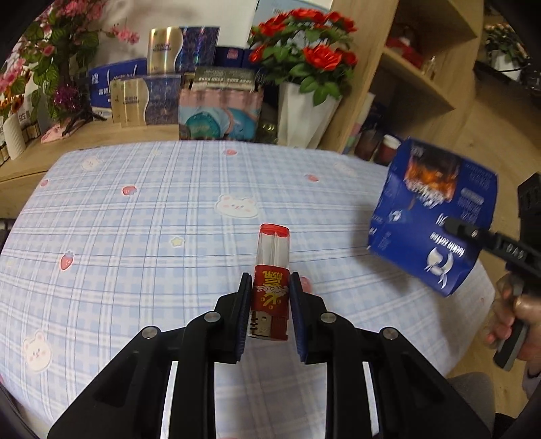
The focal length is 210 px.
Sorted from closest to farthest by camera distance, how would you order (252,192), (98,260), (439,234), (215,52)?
(439,234)
(98,260)
(252,192)
(215,52)

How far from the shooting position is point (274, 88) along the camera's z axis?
0.60 meters

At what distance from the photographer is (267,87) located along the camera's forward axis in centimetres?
59.9

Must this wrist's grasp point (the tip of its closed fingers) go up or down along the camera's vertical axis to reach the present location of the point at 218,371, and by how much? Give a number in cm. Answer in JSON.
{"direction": "down", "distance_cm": 10.6}

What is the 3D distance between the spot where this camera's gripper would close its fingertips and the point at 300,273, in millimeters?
137

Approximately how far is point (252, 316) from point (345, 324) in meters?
0.06

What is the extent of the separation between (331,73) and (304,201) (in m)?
0.32

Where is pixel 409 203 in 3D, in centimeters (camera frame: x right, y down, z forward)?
(16.0, -2.4, 19.7)

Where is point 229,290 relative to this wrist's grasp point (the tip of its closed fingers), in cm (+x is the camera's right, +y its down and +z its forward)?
(-4.4, 3.9, 9.1)

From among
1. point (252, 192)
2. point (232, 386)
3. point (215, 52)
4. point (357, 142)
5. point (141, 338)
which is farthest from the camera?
point (357, 142)

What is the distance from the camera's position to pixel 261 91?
1.444 feet

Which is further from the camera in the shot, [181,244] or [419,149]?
[181,244]

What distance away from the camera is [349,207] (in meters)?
0.38

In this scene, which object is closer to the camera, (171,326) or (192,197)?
(171,326)

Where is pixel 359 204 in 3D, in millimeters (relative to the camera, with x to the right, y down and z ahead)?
(187, -42, 401)

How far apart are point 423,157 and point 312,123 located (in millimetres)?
378

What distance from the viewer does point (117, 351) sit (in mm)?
138

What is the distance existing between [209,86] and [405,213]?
1.830 feet

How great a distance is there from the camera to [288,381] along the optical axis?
0.16m

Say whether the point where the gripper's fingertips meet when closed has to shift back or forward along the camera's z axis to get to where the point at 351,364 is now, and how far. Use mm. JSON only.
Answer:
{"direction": "back", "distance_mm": 79}

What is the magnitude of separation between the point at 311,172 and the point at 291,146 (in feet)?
0.53

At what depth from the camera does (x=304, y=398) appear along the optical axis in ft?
0.50

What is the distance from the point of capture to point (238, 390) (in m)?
0.15

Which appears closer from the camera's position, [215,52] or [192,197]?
[192,197]

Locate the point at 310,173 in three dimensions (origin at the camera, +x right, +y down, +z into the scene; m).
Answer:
(0.090, -0.110, 0.437)

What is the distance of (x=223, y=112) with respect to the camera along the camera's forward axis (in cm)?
42.2

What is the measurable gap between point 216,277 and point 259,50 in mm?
540
